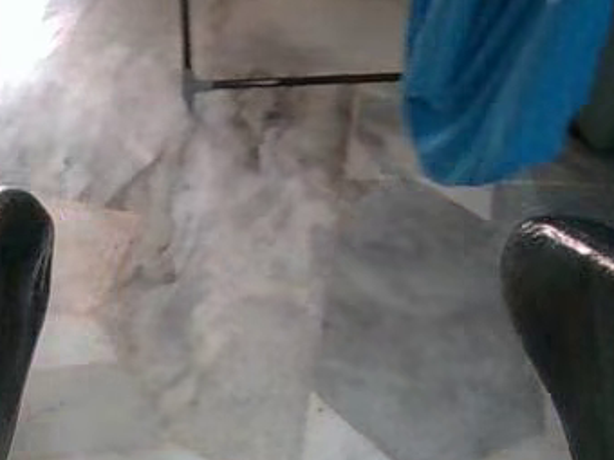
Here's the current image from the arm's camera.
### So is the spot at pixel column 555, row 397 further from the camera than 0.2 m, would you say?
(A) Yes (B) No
B

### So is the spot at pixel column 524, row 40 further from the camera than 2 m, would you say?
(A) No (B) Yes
A

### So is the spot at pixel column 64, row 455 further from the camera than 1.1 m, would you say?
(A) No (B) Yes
A

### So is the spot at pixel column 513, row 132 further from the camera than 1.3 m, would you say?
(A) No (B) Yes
A

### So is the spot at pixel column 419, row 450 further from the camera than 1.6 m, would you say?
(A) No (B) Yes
A

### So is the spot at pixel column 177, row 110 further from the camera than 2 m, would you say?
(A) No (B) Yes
A

